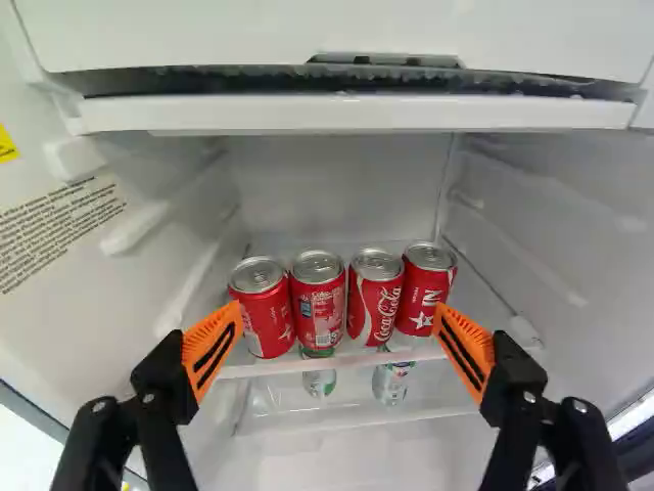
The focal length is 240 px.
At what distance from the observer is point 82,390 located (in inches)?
5.32

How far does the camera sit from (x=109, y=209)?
0.520 feet

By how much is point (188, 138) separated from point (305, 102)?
0.195 m

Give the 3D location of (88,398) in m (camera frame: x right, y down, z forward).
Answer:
(-0.146, 0.084, 0.139)

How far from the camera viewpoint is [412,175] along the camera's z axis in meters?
0.429

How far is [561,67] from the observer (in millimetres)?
130

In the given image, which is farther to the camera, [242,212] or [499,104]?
[242,212]

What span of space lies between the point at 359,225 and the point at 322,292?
26.6 centimetres

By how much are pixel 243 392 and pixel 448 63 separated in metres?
0.464

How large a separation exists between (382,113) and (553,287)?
271 millimetres

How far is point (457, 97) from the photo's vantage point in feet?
0.455

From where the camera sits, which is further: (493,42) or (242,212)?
(242,212)

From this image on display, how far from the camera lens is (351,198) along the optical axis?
1.457 ft

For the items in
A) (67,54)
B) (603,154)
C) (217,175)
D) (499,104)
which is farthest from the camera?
(217,175)

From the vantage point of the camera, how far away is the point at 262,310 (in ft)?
0.758

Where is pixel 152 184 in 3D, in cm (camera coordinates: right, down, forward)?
(-15.2, -5.9, 20.0)

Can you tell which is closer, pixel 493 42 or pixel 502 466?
pixel 502 466

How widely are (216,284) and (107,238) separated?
0.154 m

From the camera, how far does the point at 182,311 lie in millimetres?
228

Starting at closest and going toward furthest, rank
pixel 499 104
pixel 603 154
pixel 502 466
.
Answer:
pixel 502 466
pixel 499 104
pixel 603 154

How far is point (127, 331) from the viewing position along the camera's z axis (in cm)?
17.0

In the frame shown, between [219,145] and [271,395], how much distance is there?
39.9cm

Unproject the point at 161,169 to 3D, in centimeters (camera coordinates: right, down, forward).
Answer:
(-15.4, -7.6, 21.3)
